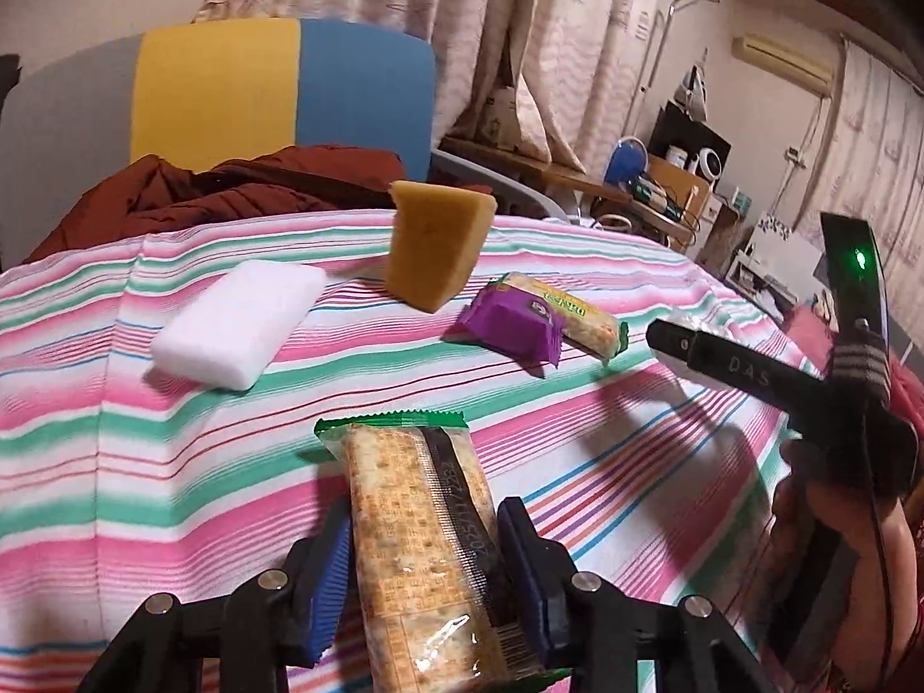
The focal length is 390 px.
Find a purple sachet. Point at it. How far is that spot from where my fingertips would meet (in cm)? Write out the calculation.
Where the fingertips would meet: pixel (427, 503), depth ~ 13.1 cm
Purple sachet: pixel (509, 320), depth ~ 21.5 cm
Forward = object depth - fingertip depth = 21.5 - 13.1 = 8.4 cm
Right of the fingertips ~ 4.6 cm
Down from the fingertips ~ -8.1 cm
Straight-line distance = sqrt(forward**2 + right**2 + down**2) = sqrt(8.4**2 + 4.6**2 + (-8.1)**2) = 12.5 cm
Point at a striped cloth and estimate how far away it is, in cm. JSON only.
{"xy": [109, 481], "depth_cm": 11.2}
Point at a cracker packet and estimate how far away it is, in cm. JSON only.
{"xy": [453, 662], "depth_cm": 7.7}
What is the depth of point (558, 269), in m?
0.362
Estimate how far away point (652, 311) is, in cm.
34.9
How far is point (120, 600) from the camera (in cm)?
8.4
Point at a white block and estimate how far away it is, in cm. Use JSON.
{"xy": [236, 326], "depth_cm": 16.3}
